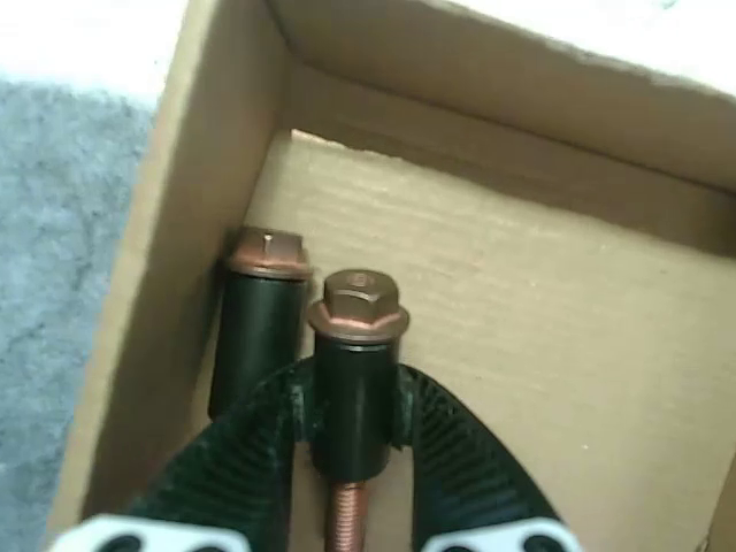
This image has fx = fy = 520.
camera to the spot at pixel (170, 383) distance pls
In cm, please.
10.7 centimetres
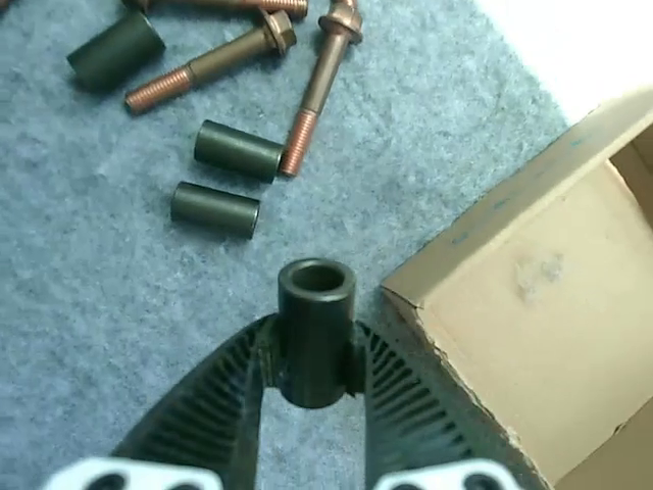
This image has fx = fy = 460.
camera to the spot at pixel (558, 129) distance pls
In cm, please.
23.2 centimetres
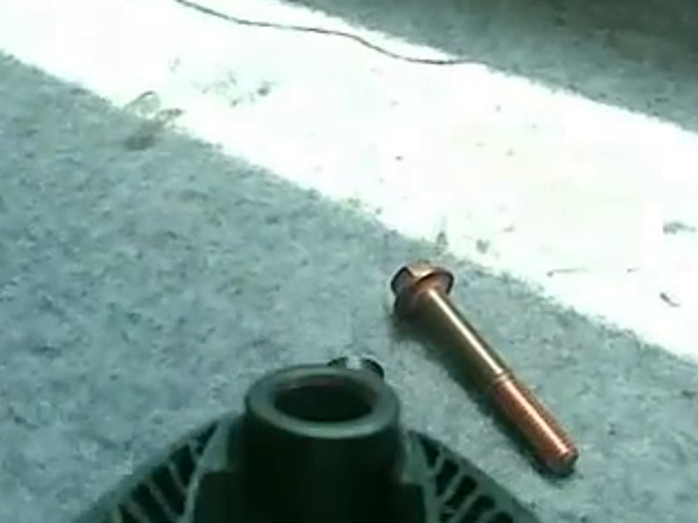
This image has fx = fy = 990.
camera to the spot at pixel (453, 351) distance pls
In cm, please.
28.5 centimetres
